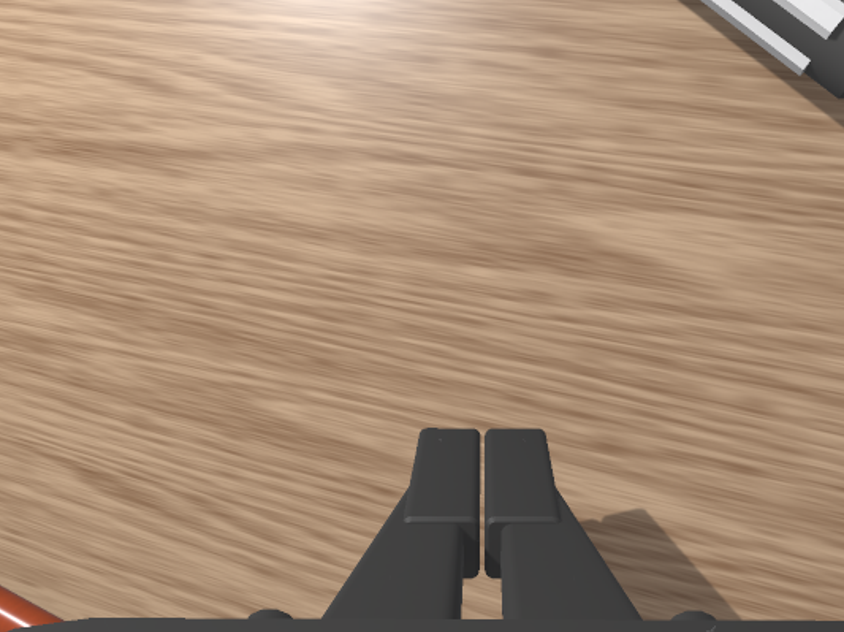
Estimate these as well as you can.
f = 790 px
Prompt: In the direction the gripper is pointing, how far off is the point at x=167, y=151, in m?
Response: For the fingertips to be even with the point at x=167, y=151, the arm must advance 0.05 m.

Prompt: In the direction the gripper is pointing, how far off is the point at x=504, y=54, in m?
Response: For the fingertips to be even with the point at x=504, y=54, the arm must advance 0.04 m.

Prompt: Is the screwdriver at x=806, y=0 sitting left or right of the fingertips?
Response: The screwdriver at x=806, y=0 lies to the gripper's right.

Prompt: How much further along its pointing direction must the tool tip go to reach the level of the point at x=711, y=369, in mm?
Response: The gripper's remaining advance to be level with the point at x=711, y=369 is 13 mm.

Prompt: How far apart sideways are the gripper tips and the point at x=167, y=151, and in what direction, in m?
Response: In the left-right direction, the point at x=167, y=151 is displaced from the claw by 0.07 m to the left.

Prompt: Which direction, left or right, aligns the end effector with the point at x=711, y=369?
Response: Relative to the end effector, the point at x=711, y=369 falls on the right.

